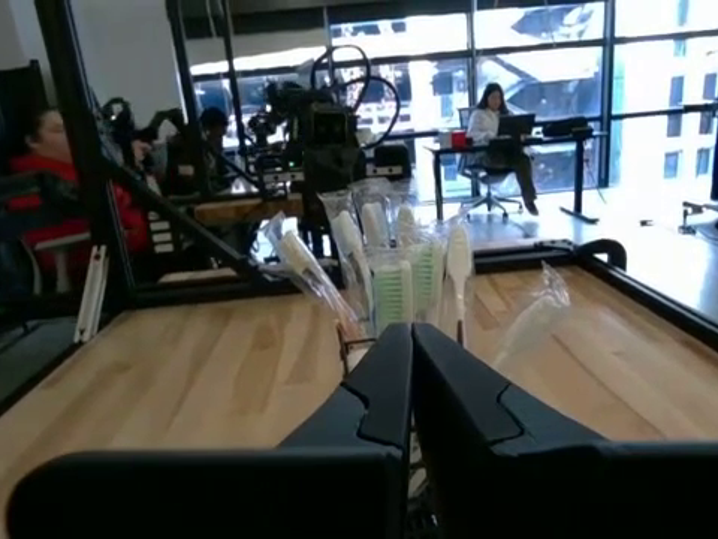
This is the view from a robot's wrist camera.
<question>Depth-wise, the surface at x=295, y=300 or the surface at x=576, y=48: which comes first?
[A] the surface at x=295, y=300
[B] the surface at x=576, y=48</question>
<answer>[A]</answer>
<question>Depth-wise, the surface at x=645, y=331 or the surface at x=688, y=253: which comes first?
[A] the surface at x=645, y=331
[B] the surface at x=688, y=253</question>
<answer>[A]</answer>
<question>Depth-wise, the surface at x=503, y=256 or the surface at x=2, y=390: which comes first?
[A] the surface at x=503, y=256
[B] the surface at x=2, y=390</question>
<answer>[B]</answer>
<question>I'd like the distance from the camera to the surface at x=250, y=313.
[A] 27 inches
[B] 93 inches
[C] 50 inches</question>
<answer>[A]</answer>
